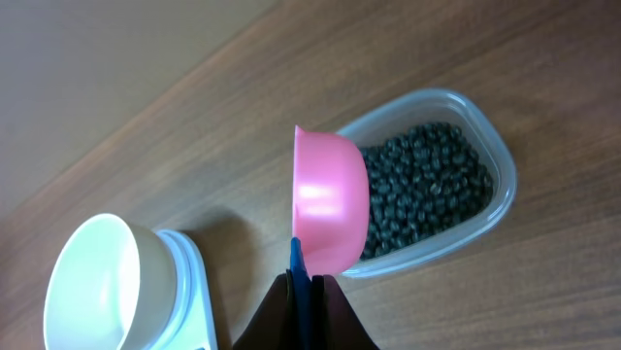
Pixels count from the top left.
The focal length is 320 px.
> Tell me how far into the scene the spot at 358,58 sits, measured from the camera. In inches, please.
15 inches
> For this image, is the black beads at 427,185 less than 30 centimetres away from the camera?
Yes
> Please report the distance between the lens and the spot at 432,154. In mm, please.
254 millimetres
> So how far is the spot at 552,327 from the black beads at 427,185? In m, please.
0.13 metres
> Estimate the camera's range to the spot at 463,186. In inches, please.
9 inches
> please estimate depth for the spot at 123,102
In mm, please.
545 millimetres
